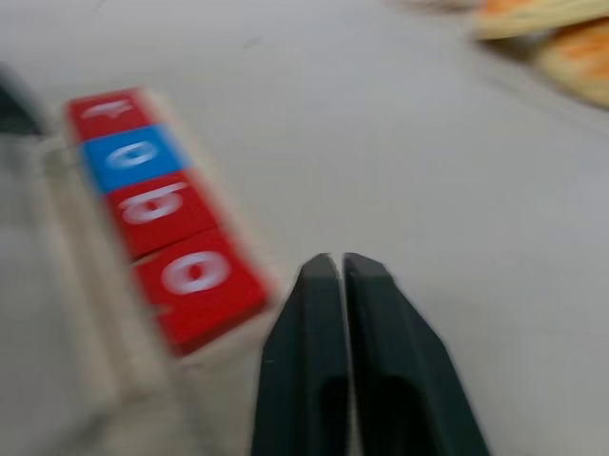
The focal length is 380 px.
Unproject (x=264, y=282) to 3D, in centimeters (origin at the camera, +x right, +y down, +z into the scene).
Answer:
(-1.1, 1.7, 11.4)

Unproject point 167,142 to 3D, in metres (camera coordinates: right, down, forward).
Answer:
(-0.054, -0.034, 0.151)

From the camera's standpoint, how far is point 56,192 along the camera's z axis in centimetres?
14.6

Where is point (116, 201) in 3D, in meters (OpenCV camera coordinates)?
(-0.063, -0.009, 0.128)

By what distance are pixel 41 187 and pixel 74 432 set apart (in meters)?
0.10

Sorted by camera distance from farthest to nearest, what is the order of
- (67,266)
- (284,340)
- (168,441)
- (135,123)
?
(135,123)
(67,266)
(168,441)
(284,340)

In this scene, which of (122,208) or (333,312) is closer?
(333,312)

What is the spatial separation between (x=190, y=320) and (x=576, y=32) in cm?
30.8

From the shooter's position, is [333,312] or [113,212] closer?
[333,312]

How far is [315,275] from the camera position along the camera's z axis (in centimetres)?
8.1

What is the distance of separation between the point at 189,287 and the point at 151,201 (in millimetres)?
38

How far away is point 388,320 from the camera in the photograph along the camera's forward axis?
0.228 ft

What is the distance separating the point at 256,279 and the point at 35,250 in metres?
0.08

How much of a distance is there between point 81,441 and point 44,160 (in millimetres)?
117

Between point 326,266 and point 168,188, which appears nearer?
point 326,266

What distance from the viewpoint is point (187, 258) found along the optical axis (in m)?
0.12

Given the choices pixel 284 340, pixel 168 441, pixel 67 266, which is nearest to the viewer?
pixel 284 340

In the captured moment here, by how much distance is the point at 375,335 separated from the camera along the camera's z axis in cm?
6.6

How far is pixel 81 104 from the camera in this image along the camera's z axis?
0.539ft

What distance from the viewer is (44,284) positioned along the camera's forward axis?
4.70 inches

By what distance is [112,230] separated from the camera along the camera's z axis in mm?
125

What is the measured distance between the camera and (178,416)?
0.320ft

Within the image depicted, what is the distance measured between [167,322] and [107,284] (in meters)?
0.03
